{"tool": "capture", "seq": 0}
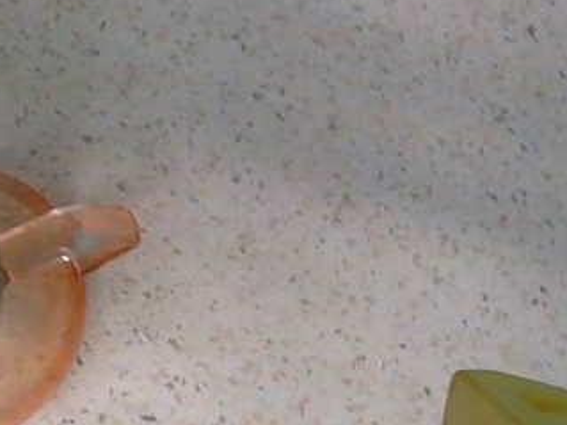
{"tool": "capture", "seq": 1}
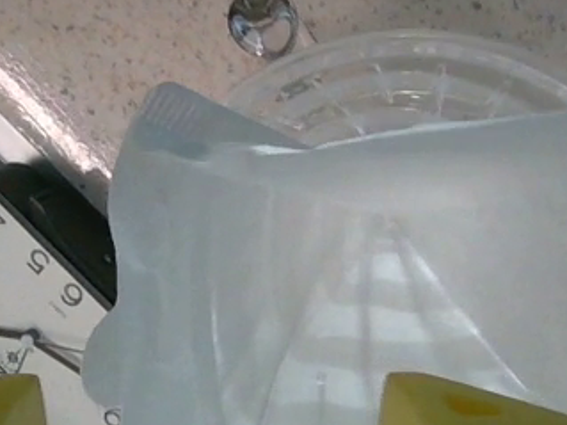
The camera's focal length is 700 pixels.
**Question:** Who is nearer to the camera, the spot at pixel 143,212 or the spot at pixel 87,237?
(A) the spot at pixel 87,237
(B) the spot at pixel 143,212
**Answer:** (B)

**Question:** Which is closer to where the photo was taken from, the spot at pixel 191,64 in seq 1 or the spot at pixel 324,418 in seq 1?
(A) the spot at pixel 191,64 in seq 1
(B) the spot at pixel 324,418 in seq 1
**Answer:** (B)

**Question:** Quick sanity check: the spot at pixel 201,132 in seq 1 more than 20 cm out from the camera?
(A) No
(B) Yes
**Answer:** (A)

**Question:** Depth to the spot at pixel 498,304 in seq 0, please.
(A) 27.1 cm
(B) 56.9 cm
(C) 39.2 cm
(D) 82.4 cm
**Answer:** (A)

